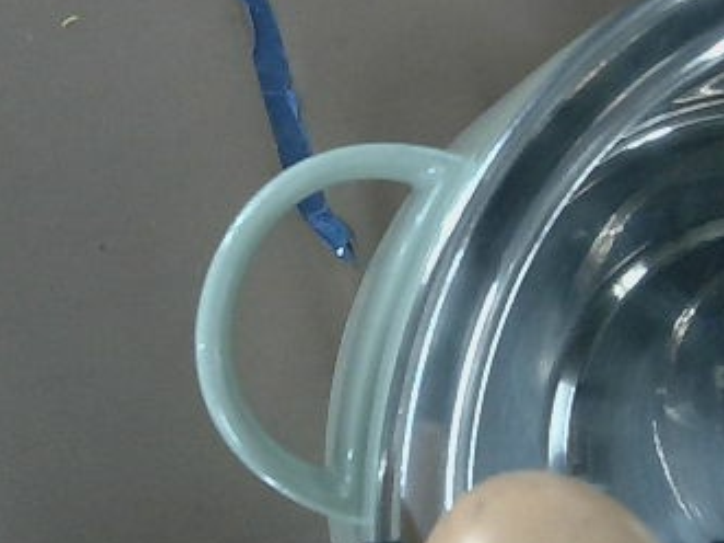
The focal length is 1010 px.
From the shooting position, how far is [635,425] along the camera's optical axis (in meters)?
0.283

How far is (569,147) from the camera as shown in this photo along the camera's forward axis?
191mm

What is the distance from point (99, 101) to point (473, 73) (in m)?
0.114

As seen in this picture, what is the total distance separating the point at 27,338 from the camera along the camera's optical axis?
30.5 centimetres

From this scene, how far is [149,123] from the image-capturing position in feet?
1.020

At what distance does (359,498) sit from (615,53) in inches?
3.83

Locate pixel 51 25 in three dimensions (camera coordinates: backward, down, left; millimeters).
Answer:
(-311, -73, 91)

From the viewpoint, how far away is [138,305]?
0.308 m

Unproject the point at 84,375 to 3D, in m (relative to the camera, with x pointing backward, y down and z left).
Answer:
(-0.306, 0.030, 0.080)

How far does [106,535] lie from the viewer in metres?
0.303

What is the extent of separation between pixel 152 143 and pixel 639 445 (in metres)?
0.168

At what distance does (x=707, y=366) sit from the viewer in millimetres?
286

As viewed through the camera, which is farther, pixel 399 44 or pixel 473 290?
pixel 399 44

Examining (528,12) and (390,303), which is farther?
(528,12)

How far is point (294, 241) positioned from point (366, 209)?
0.079ft

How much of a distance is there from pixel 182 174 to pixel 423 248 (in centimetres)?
14.1

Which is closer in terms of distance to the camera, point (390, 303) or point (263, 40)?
point (390, 303)

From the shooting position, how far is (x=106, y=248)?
1.011ft

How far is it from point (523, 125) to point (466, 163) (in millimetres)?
13

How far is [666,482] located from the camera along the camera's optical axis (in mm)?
284

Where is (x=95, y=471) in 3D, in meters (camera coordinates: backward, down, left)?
(-0.304, 0.057, 0.076)
